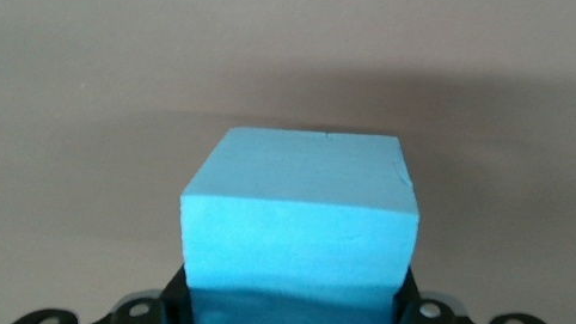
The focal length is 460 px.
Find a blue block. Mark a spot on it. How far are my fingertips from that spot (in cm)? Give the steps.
Where the fingertips would meet: at (302, 267), depth ≈ 16.4 cm
Blue block: at (299, 219), depth ≈ 11.7 cm
Ahead = object depth - fingertip depth = 11.7 - 16.4 = -4.7 cm
Right of the fingertips ≈ 0.2 cm
Down from the fingertips ≈ -2.9 cm
Total distance = sqrt(ahead^2 + right^2 + down^2) = sqrt((-4.7)^2 + 0.2^2 + (-2.9)^2) = 5.5 cm
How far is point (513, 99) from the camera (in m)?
0.224
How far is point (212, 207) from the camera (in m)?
0.117
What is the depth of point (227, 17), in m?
0.223
